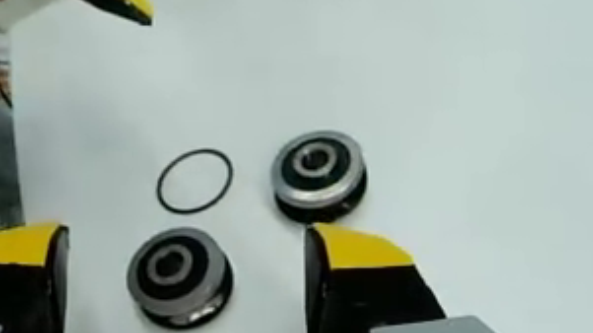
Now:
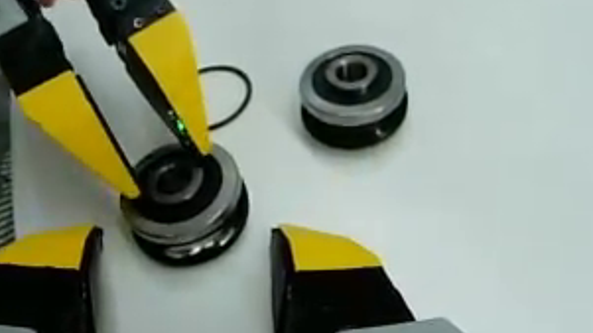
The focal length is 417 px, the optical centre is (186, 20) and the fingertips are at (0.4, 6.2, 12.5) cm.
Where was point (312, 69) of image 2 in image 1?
[281, 158]
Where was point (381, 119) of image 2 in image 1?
[345, 196]
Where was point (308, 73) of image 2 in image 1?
[278, 162]
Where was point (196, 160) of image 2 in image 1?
[185, 245]
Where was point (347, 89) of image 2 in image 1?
[312, 176]
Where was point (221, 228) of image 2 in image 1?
[213, 297]
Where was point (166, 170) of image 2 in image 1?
[162, 256]
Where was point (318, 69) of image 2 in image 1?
[286, 158]
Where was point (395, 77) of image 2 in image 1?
[353, 159]
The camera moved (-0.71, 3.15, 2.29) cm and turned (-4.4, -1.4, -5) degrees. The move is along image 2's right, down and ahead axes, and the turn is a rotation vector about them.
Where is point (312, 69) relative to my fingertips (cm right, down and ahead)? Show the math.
In image 1: (281, 158)
Lens distortion: too large to triangulate
Estimated depth ≈ 15.9 cm
Right of the camera ≈ 5.0 cm
Down from the camera ≈ 2.0 cm
From the fingertips = (right, down, depth) - fingertips = (5.0, 2.0, 15.9) - (0.4, 6.2, 12.5) = (4.6, -4.2, 3.4) cm
If I closed now, would that point be between the fingertips? no
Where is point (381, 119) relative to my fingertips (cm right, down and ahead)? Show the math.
In image 1: (345, 196)
Lens distortion: too large to triangulate
Estimated depth ≈ 13.2 cm
Right of the camera ≈ 6.8 cm
Down from the camera ≈ 3.5 cm
From the fingertips = (right, down, depth) - fingertips = (6.8, 3.5, 13.2) - (0.4, 6.2, 12.5) = (6.4, -2.7, 0.7) cm
If I closed now, would that point be between the fingertips? no
